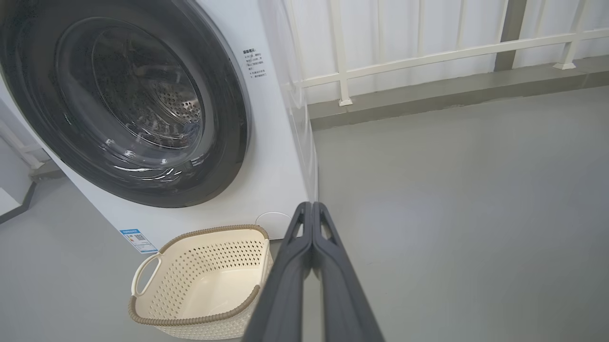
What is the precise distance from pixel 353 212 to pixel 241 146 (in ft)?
1.263

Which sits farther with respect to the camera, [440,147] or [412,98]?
[412,98]

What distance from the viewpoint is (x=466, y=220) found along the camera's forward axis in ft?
1.827

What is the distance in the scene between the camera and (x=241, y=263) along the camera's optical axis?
591mm

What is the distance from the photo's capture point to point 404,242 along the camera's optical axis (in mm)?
549

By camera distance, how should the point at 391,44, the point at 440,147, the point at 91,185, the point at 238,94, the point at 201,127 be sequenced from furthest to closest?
the point at 391,44
the point at 440,147
the point at 91,185
the point at 201,127
the point at 238,94

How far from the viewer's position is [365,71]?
3.490 ft

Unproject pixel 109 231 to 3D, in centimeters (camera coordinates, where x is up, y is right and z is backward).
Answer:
(-23.8, -75.0, -87.6)

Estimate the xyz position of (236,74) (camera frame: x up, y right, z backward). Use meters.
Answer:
(0.151, -0.106, -0.366)

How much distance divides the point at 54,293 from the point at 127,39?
810 millimetres

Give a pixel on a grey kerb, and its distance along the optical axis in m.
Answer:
(452, 94), 1.006 m

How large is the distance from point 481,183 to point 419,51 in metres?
0.703

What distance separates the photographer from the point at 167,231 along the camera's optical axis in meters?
0.631

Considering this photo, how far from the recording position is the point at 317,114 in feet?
3.647

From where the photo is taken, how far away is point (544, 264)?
43.0cm

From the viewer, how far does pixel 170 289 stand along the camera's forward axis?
20.80 inches

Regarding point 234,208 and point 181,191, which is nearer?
point 181,191

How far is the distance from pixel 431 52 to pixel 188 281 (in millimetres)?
1298
